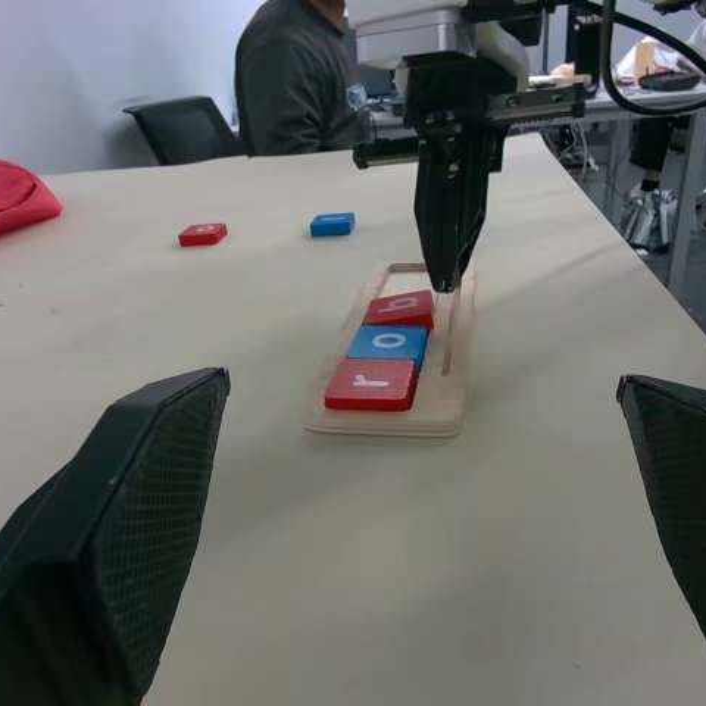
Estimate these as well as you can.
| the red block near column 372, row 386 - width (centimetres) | 3.1 |
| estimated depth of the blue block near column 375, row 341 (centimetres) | 22.5 |
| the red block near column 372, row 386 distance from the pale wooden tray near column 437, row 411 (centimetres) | 2.4 |
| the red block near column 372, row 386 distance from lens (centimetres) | 20.2 |
